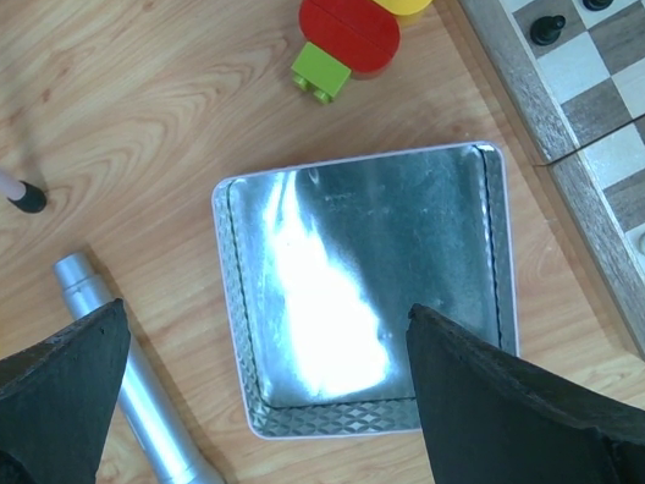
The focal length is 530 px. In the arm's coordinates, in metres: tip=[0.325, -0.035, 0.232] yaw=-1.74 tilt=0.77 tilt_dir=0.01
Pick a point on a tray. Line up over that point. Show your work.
Tray: pixel (233, 273)
Going straight down, the gripper lands at: (319, 238)
Offset right in the image: about -0.057 m
Offset up in the image: about -0.025 m
Image right, in the arm's axes = (cos(yaw), sin(yaw)) = (cos(-1.74), sin(-1.74)) = (-0.168, -0.986)
Image up, in the arm's axes = (-sin(yaw), cos(yaw)) = (0.986, -0.168)
Move = offset right * image right + offset up * image up = -0.057 * (-0.168, -0.986) + (-0.025) * (0.986, -0.168) = (-0.015, 0.060) m
Target = tip + move = (0.325, -0.035) + (-0.015, 0.060) = (0.310, 0.025) m
Length of the move = sqrt((-0.015)^2 + 0.060^2) = 0.062 m
Already lined up (within 0.02 m)? 0.062 >= 0.02, so no
